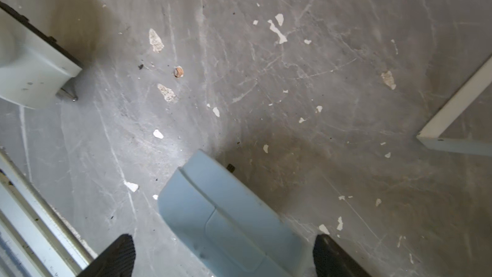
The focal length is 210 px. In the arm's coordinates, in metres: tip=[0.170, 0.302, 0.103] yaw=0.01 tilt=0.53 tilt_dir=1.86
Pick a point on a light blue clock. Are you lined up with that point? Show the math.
Light blue clock: at (206, 196)
Spot straight below the gripper: (237, 191)
Error right in the image ≈ -0.008 m
Error up in the image ≈ 0.019 m (as if seen from straight overhead; perspective puts the point's pixel below the landing spot)
Image right, in the arm's axes = (cos(yaw), sin(yaw)) = (cos(0.01), sin(0.01)) = (1.000, 0.010)
Image up, in the arm's axes = (-sin(yaw), cos(yaw)) = (-0.010, 1.000)
Move = error right · image right + error up · image up = -0.008 · (1.000, 0.010) + 0.019 · (-0.010, 1.000) = (-0.008, 0.019) m
Target = tip + move = (0.170, 0.302) + (-0.008, 0.019) = (0.162, 0.321) m
Distance to move = √((-0.008)² + 0.019²) = 0.021 m
Lined up (within 0.02 m)? 0.021 ≥ 0.02, so no
